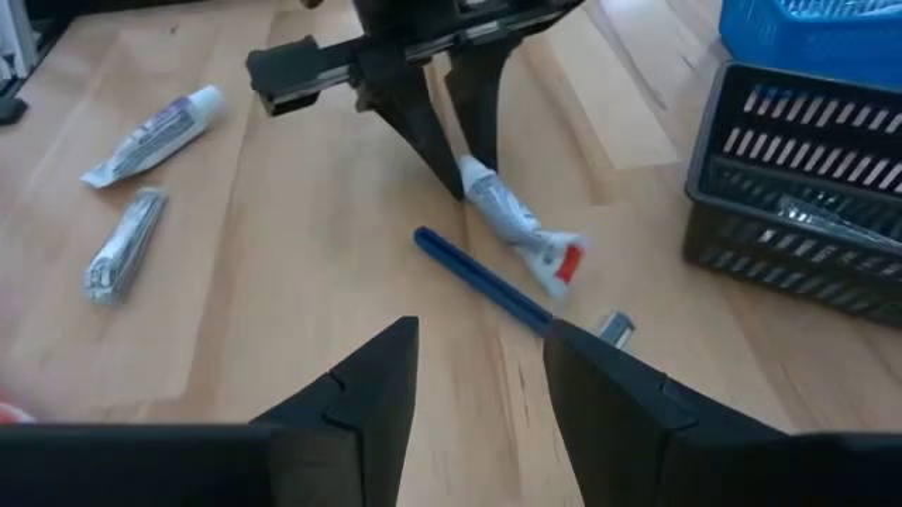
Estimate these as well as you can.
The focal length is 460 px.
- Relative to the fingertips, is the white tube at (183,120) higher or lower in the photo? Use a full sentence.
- In the photo, the white tube at (183,120) appears higher than the fingertips.
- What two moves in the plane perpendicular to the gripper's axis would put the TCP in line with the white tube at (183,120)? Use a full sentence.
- The sideways and vertical offset from the gripper's axis to the white tube at (183,120) is 183 mm to the left and 35 mm up.
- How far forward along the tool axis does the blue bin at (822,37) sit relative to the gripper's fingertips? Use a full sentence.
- In the gripper's forward direction, the gap from the tips to the blue bin at (822,37) measures 195 mm.
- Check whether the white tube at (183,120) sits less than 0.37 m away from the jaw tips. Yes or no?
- yes
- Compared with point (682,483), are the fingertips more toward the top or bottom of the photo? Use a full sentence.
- The fingertips are closer to the top edge than point (682,483).
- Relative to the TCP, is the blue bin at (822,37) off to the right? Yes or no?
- yes
